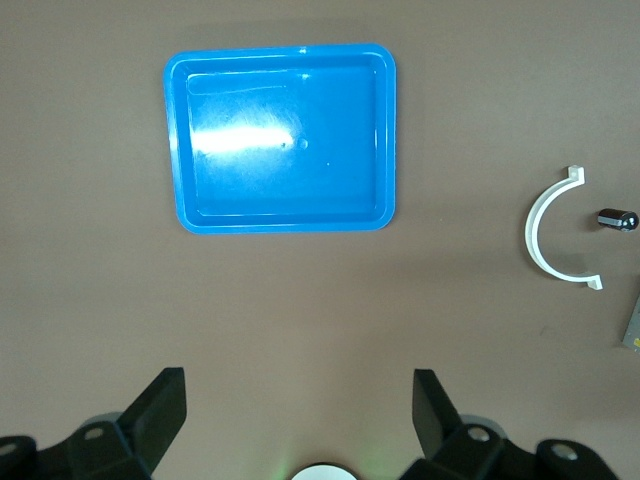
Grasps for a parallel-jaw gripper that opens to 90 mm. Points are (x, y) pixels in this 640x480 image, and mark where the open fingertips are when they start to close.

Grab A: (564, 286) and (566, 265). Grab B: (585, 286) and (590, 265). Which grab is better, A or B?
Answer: A

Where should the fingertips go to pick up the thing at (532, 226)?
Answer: [[518, 244], [538, 239]]

